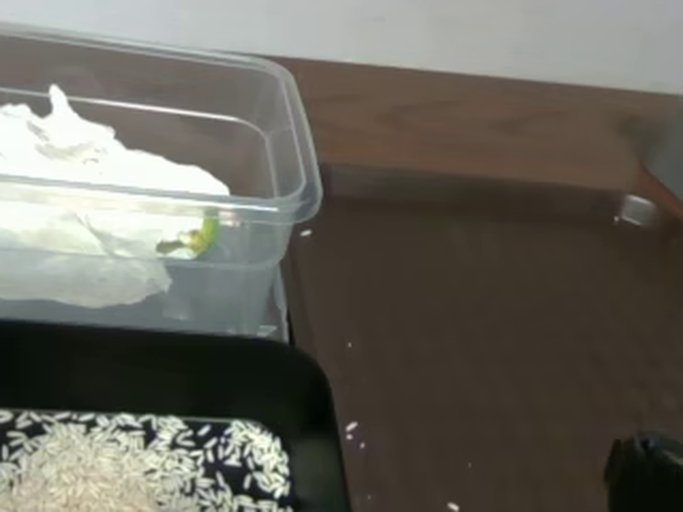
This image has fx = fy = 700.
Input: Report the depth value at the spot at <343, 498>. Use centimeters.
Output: I'd say 24.8 cm.
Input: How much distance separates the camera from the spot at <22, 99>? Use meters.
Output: Close to 0.329 m.
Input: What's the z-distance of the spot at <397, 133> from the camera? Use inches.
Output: It's roughly 21.2 in from the lens.
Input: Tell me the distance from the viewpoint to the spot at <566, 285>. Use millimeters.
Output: 425 mm.
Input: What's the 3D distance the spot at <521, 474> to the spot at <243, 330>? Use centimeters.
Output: Best guess: 13.4 cm.
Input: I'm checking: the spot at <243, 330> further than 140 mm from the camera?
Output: Yes
